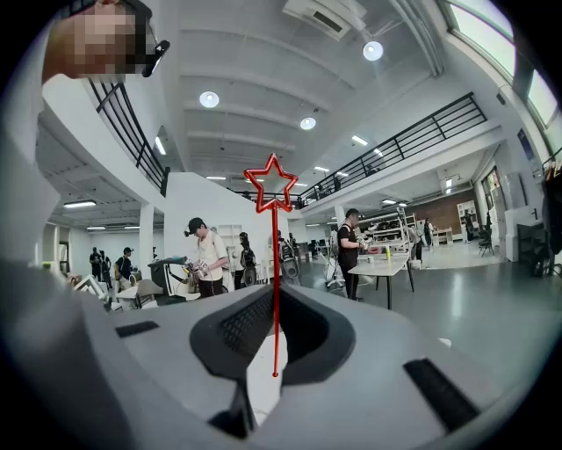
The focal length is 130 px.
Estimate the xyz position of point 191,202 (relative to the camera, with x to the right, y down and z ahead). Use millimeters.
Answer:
(-2542, -539, 3396)

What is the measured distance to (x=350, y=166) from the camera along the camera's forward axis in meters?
4.498

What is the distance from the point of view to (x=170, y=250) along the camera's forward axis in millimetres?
2911

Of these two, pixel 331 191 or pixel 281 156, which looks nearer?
pixel 331 191

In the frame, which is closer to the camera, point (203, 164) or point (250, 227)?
point (250, 227)

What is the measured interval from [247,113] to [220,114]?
3.212 ft

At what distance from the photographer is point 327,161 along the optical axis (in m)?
6.563

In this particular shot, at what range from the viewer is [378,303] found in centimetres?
167.7

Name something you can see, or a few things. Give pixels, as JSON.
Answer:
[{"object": "star stick", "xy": [274, 264]}]

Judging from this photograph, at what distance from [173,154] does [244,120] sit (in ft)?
10.695

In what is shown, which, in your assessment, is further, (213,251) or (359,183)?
(359,183)

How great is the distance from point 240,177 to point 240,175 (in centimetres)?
17.7

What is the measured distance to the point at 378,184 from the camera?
3.312 meters

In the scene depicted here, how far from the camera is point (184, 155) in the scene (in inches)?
188.40

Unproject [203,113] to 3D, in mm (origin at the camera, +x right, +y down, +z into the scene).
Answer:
(-2758, -3859, 3584)

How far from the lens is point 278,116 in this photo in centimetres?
451.4

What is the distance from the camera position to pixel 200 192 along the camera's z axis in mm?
3557

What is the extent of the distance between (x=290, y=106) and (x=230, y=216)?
181.34 inches
